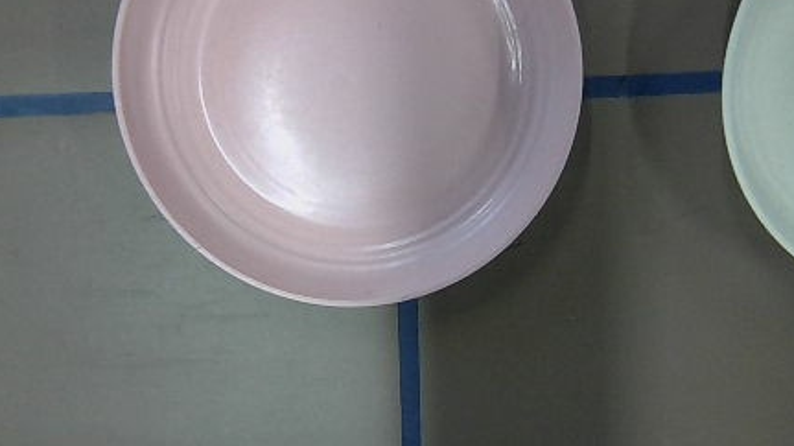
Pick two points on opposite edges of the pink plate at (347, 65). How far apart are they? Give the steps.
Physical size ≈ 20.2 cm
Edges: (113, 71), (581, 71)
Size in pixels = 581 - 113 = 468 px
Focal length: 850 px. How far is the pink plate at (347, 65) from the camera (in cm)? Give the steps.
Depth = focal length · physical size / size in pixels = 850 · 20.2 / 468 = 36.7 cm
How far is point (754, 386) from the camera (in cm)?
42.6
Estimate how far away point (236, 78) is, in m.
0.39
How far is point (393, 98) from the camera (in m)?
0.39
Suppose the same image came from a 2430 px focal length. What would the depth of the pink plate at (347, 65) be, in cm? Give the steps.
Depth = focal length · physical size / size in pixels = 2430 · 20.2 / 468 = 104.9 cm
